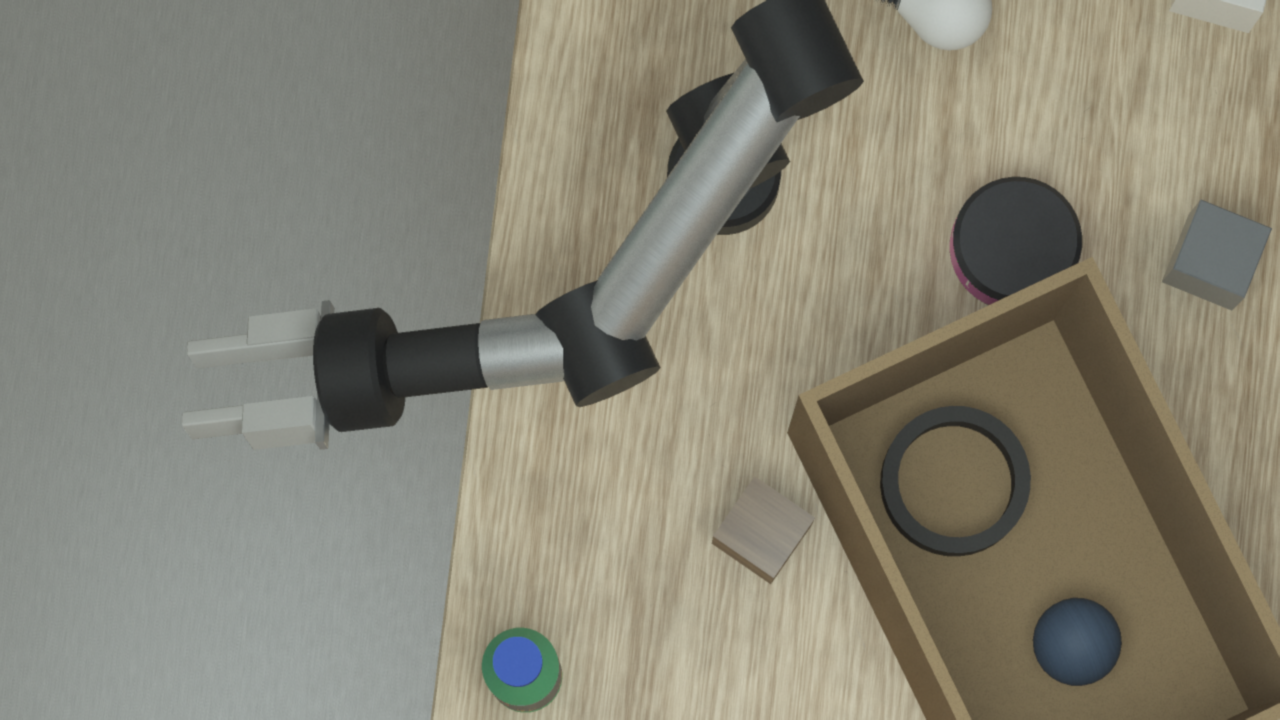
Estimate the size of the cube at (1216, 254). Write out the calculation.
Real span ~ 6.1 cm
Endpoints: (1200, 297), (1233, 213)
Span in the image = sqrt((1233 - 1200)**2 + (297 - 213)**2) = 90 px
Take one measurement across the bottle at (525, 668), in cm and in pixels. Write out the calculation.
Real span ~ 4.8 cm
Endpoints: (488, 687), (556, 653)
Span in the image = sqrt((556 - 488)**2 + (687 - 653)**2) = 76 px
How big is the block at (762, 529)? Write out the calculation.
Real span ~ 5.1 cm
Endpoints: (740, 562), (785, 497)
Span in the image = sqrt((785 - 740)**2 + (562 - 497)**2) = 79 px
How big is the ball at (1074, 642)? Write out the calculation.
Real span ~ 5.6 cm
Endpoints: (1033, 642), (1121, 642)
Span in the image = 1121 - 1033 = 88 px
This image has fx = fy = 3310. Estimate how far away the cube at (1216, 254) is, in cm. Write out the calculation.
Distance = focal length * real span / span in the image = 3310 * 6.1 / 90 = 224.3 cm
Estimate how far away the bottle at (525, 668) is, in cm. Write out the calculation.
Distance = focal length * real span / span in the image = 3310 * 4.8 / 76 = 209.1 cm
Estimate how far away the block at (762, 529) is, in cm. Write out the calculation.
Distance = focal length * real span / span in the image = 3310 * 5.1 / 79 = 213.7 cm
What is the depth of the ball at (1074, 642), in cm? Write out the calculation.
Distance = focal length * real span / span in the image = 3310 * 5.6 / 88 = 210.6 cm
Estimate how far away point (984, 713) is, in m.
2.149
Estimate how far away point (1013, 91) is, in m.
2.217
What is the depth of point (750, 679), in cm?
215.6
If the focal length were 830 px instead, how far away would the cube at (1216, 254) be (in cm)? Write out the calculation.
Distance = focal length * real span / span in the image = 830 * 6.1 / 90 = 56.3 cm
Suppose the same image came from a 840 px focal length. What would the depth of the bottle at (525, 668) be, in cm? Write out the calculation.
Distance = focal length * real span / span in the image = 840 * 4.8 / 76 = 53.1 cm
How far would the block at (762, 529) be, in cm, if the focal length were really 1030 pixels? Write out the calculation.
Distance = focal length * real span / span in the image = 1030 * 5.1 / 79 = 66.5 cm
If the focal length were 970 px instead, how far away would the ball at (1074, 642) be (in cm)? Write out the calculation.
Distance = focal length * real span / span in the image = 970 * 5.6 / 88 = 61.7 cm
